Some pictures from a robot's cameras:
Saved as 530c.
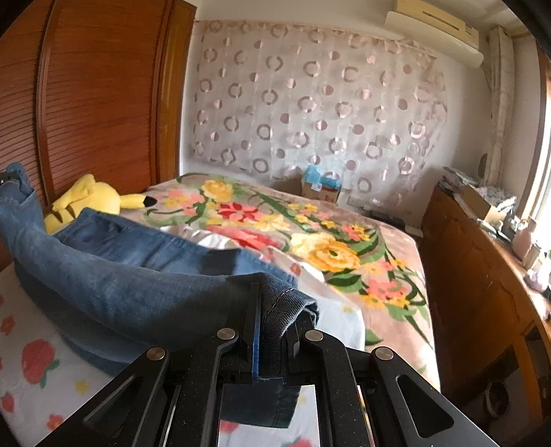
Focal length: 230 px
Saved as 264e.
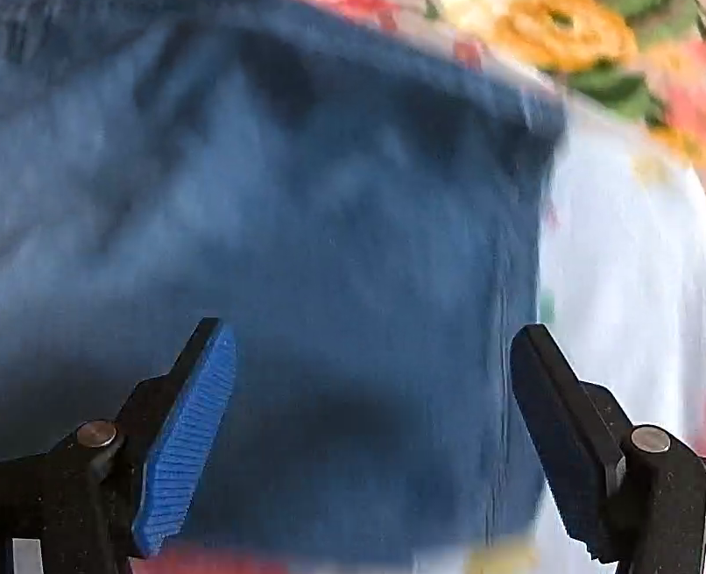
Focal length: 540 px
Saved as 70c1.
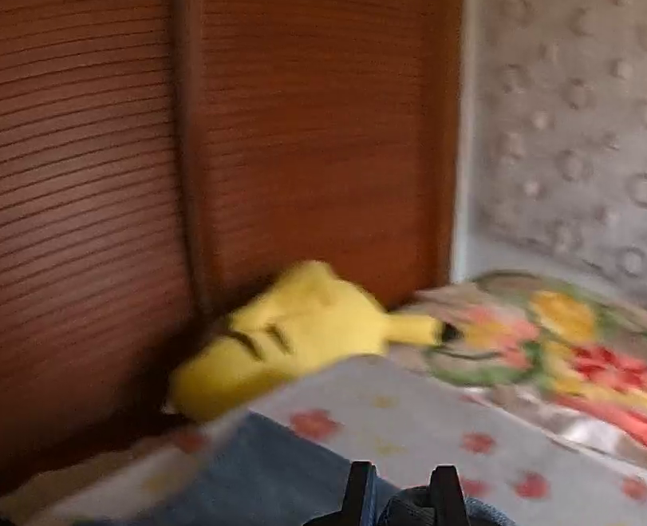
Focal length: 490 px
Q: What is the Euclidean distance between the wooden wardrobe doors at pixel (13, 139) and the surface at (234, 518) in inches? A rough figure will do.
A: approx. 27 in
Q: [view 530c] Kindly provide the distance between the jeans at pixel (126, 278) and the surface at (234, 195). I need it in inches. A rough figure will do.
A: approx. 46 in
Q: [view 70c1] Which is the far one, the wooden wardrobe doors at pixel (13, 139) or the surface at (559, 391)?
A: the surface at (559, 391)
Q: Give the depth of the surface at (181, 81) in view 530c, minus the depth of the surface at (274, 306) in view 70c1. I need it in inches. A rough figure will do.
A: 37 in
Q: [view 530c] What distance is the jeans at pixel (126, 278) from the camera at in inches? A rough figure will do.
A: approx. 5 in
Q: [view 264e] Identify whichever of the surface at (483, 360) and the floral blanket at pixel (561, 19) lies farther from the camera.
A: the floral blanket at pixel (561, 19)
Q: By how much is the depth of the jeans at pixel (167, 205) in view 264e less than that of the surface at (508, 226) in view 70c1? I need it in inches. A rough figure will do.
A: 79 in
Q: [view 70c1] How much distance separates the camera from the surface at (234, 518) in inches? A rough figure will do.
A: approx. 14 in
